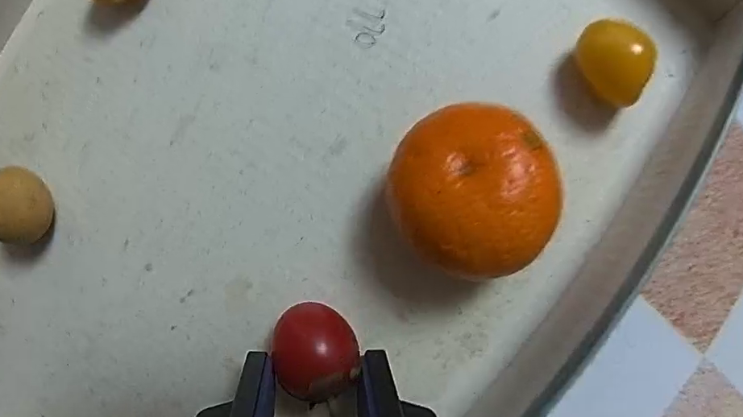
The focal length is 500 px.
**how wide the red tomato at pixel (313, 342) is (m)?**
0.021

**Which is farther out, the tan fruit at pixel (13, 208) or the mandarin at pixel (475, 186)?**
tan fruit

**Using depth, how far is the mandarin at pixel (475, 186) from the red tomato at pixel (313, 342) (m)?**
0.052

